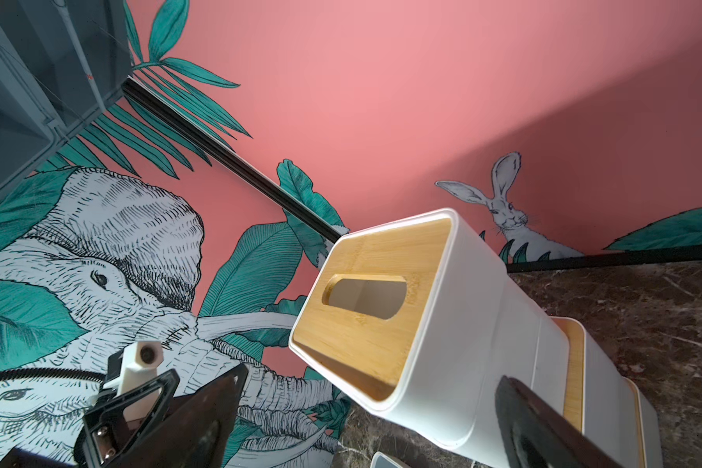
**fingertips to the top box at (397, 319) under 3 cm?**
no

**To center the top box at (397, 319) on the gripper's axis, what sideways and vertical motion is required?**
right by 2.0 cm; down by 2.5 cm

